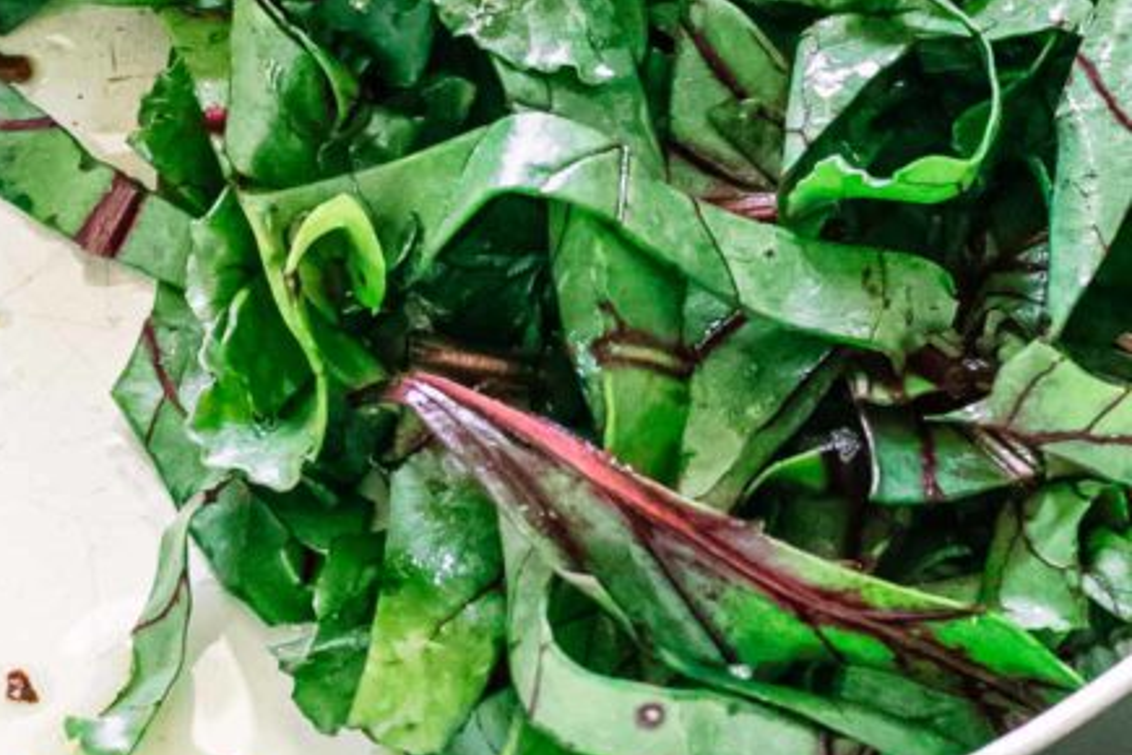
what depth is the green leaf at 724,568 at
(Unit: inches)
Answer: 20.5 in.
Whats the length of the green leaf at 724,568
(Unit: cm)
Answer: 8.0 cm.
